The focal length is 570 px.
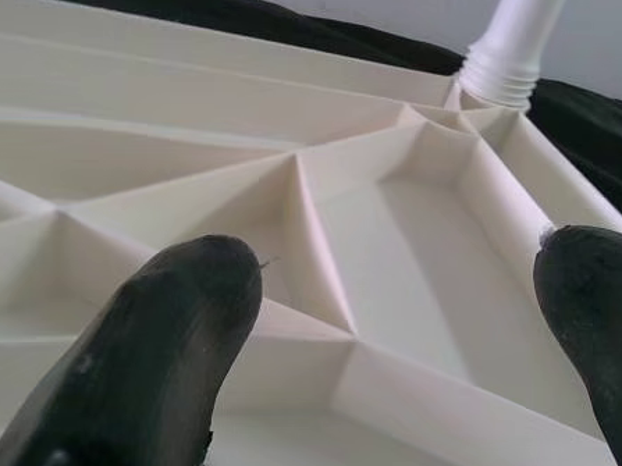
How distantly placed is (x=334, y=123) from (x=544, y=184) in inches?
4.70

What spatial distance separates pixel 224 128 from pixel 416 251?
117mm

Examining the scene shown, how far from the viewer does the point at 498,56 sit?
0.335 meters

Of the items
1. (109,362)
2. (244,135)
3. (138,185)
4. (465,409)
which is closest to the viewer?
(109,362)

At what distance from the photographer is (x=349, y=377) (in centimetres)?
18.4

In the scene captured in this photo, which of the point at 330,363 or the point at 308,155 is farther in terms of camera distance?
the point at 308,155

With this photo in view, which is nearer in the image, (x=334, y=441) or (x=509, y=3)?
(x=334, y=441)

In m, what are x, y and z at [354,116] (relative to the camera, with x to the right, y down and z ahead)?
(0.024, -0.064, 0.311)

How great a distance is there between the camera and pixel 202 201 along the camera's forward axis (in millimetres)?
227

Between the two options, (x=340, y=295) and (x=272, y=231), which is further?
(x=272, y=231)

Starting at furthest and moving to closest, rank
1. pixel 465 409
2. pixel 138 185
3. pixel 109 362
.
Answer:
pixel 138 185, pixel 465 409, pixel 109 362

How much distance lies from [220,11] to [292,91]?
0.208 meters

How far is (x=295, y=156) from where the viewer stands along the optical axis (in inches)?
9.69

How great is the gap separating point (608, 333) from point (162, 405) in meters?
0.060

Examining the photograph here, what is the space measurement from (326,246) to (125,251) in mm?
71

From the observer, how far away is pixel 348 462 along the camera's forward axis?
17.3 cm

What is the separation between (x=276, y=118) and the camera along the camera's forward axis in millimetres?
304

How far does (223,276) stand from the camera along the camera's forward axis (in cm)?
8.7

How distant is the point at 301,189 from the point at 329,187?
42 mm

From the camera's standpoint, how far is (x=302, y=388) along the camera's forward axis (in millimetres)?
183

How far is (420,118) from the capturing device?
300 millimetres

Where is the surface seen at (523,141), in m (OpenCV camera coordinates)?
(0.125, -0.054, 0.323)

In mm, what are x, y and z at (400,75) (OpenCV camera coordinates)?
(54, -96, 342)
